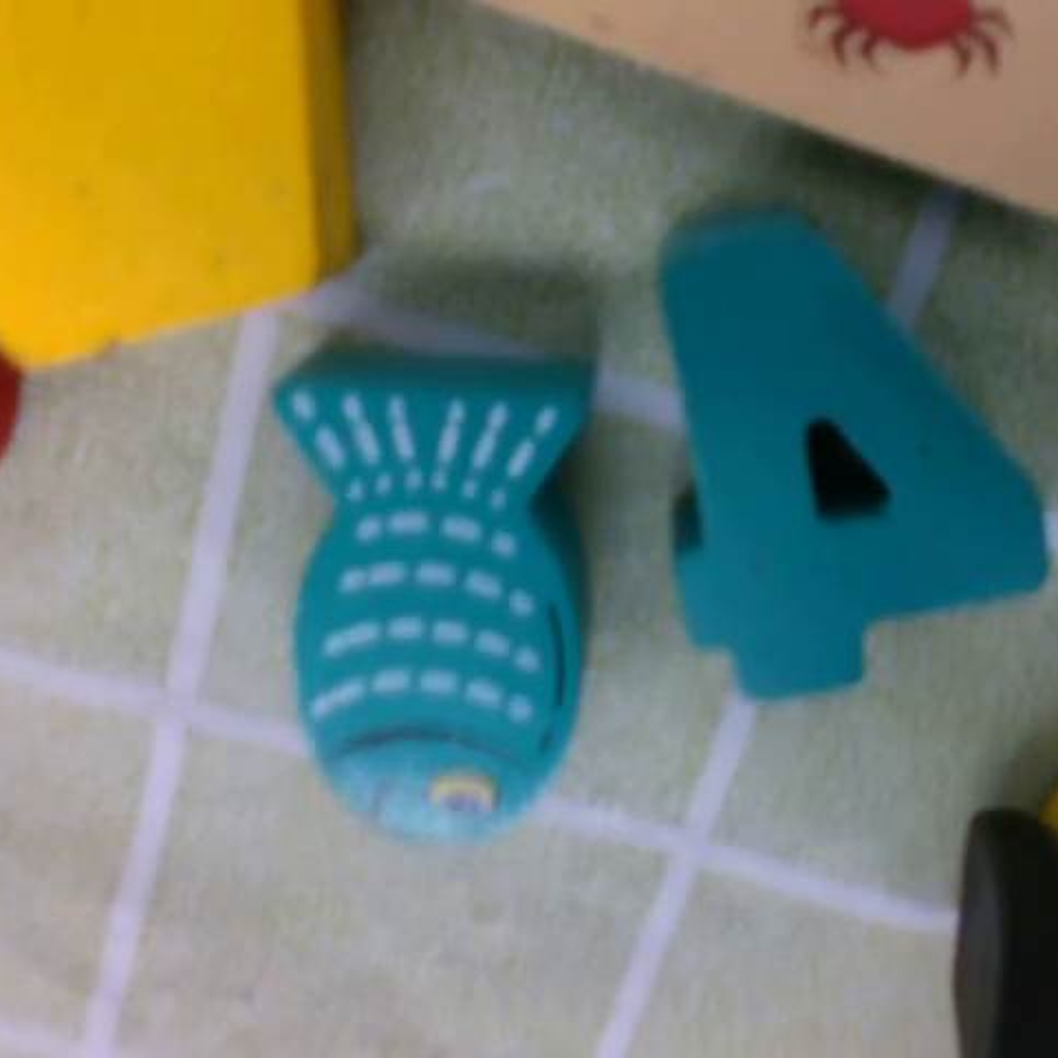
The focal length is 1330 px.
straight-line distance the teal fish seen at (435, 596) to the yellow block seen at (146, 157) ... 4 cm
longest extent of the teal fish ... 4 cm
